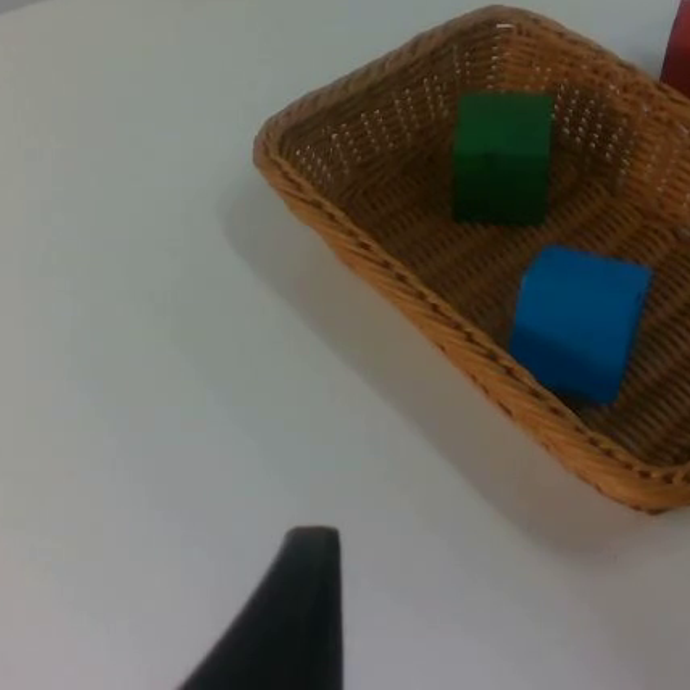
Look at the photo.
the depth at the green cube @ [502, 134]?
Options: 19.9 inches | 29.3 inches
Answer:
19.9 inches
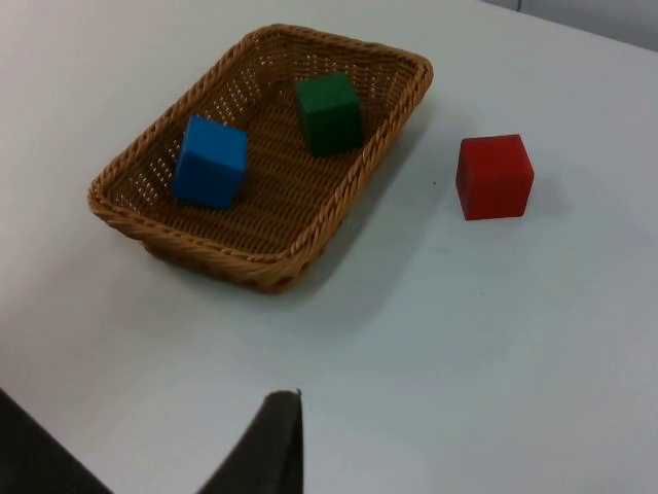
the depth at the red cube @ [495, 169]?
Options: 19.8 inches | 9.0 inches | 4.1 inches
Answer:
19.8 inches
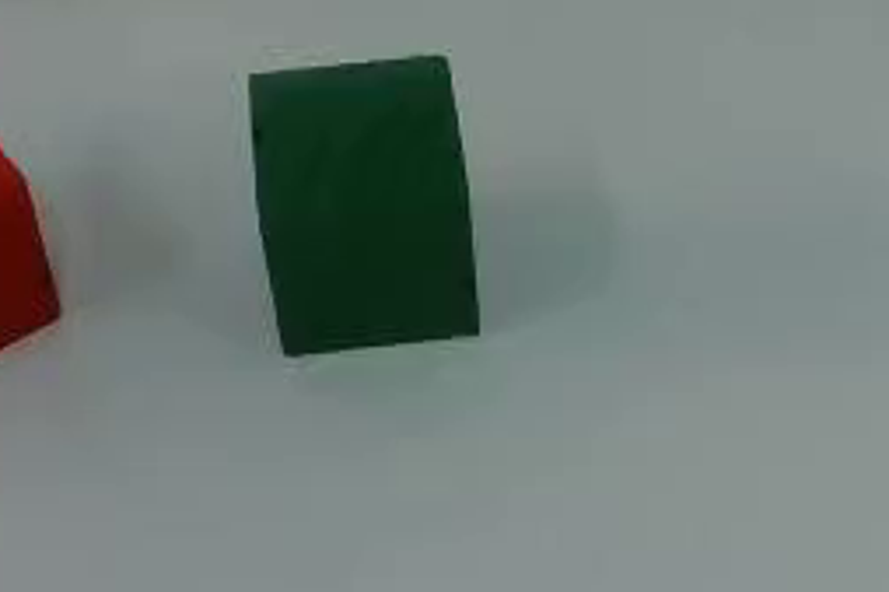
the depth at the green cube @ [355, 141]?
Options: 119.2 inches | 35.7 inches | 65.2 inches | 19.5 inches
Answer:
19.5 inches
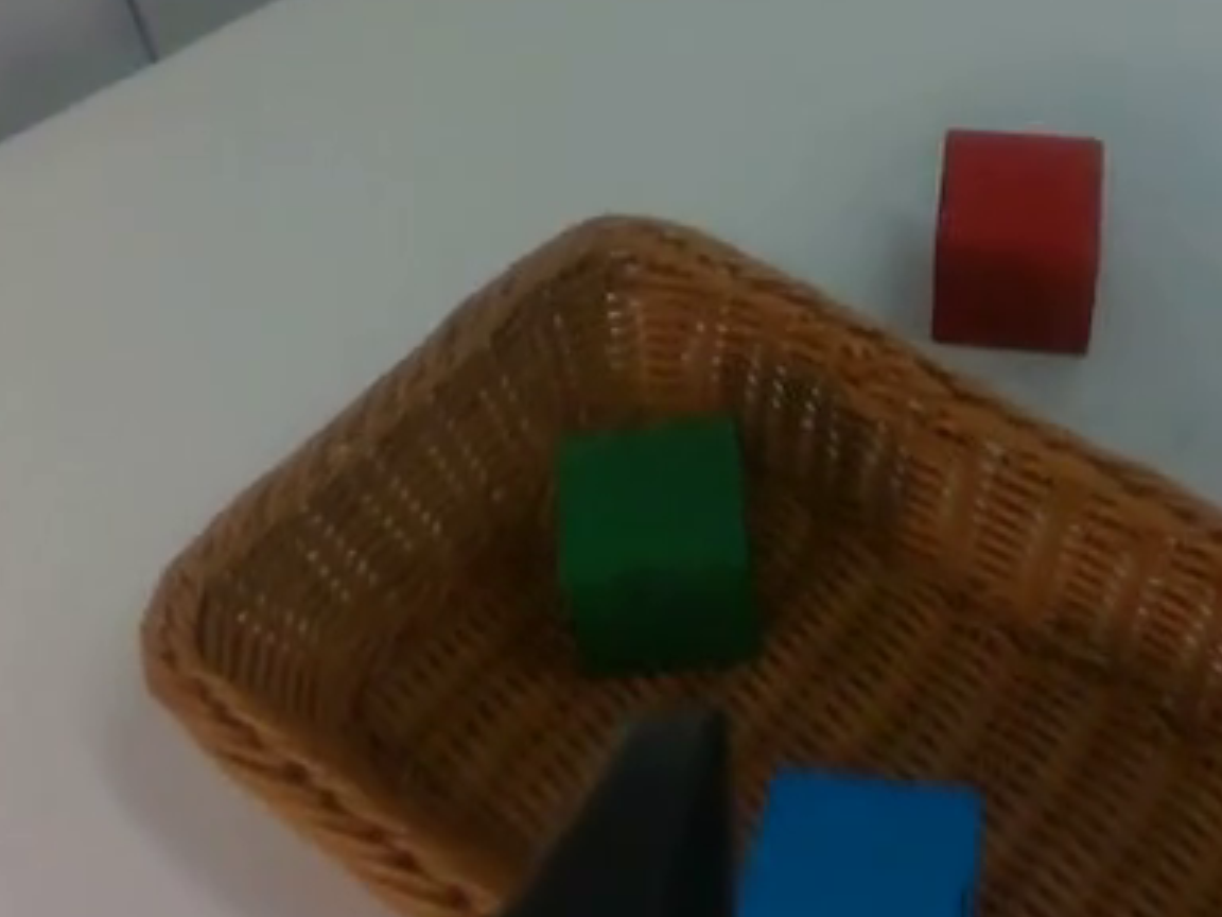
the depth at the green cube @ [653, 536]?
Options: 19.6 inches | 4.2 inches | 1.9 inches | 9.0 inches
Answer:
19.6 inches
